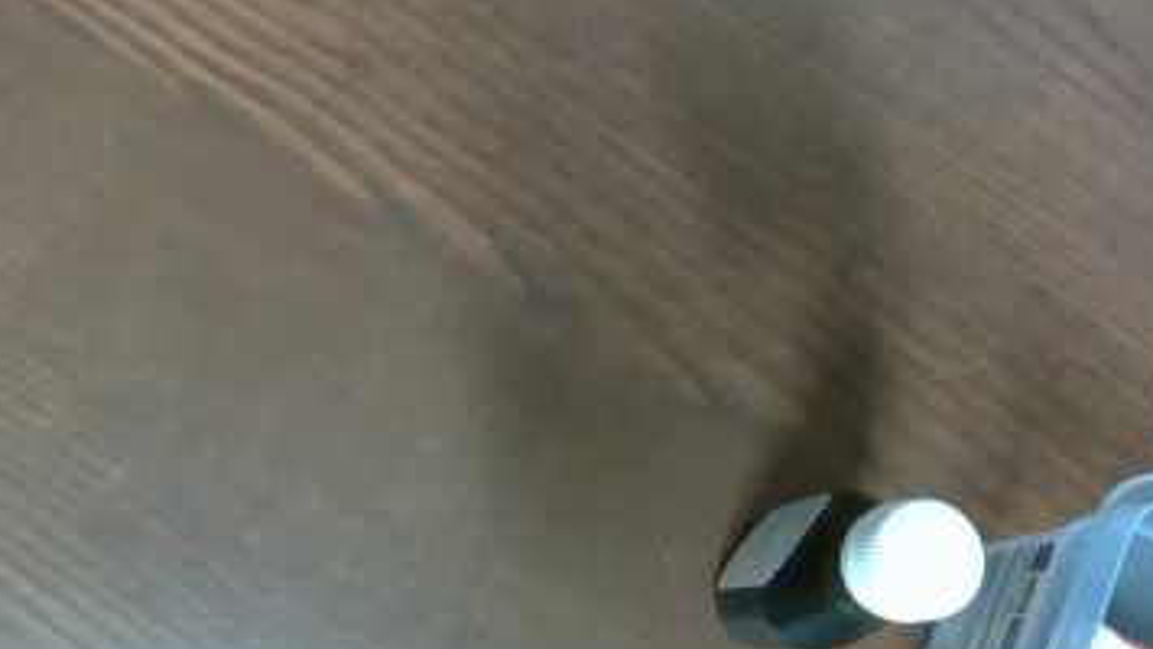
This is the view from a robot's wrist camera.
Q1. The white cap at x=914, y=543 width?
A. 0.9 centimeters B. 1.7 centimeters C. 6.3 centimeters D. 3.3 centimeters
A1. D.

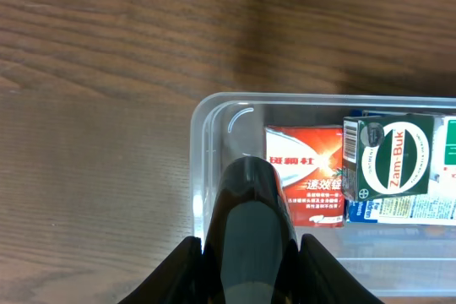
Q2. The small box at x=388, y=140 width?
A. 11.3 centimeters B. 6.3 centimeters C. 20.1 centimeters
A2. B.

